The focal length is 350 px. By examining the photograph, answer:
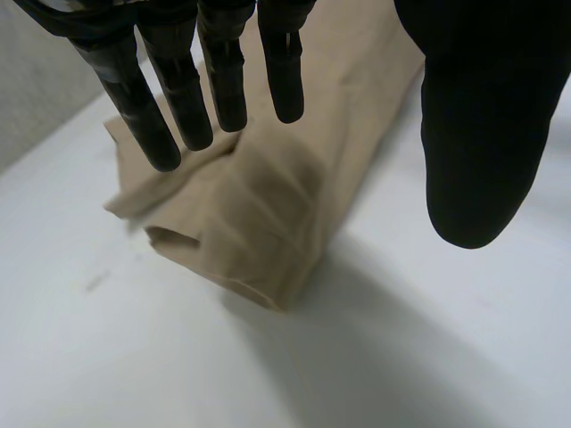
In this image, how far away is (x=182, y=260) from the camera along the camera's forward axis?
28.8 centimetres

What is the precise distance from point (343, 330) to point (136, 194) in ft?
0.835

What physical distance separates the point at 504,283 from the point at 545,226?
0.046 metres

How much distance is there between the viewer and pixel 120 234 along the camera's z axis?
36.4 cm

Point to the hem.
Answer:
(260,289)

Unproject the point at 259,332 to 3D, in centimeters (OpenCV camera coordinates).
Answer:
(-1.8, 7.5, 22.8)

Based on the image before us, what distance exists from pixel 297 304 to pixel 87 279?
0.229 meters

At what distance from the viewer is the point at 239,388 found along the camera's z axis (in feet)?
0.692

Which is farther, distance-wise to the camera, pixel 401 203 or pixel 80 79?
pixel 80 79

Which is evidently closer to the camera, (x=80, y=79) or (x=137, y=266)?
(x=137, y=266)

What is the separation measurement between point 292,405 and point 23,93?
0.803 meters

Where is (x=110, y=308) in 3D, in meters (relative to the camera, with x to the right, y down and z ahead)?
(-0.152, 0.079, 0.301)

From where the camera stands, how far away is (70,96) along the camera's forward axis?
737 millimetres

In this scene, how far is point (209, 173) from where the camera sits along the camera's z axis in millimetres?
340

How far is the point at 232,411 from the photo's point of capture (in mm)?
205

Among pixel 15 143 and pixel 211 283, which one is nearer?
pixel 211 283

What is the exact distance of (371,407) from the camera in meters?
0.180

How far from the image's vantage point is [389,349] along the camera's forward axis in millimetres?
193
